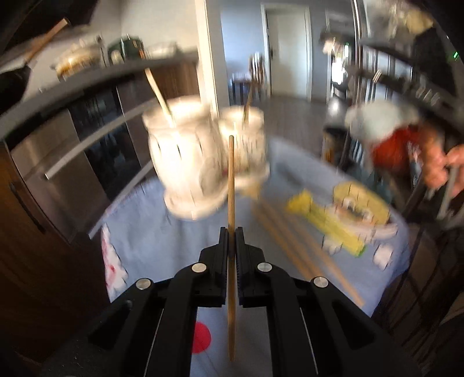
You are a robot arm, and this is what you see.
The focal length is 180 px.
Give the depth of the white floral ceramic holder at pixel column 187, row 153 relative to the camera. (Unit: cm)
18.6

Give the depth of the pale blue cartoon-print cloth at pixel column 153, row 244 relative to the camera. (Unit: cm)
21.8

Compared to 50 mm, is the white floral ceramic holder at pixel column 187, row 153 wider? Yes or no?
Yes.

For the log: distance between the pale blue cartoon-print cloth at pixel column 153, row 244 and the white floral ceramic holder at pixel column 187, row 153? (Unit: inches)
5.1

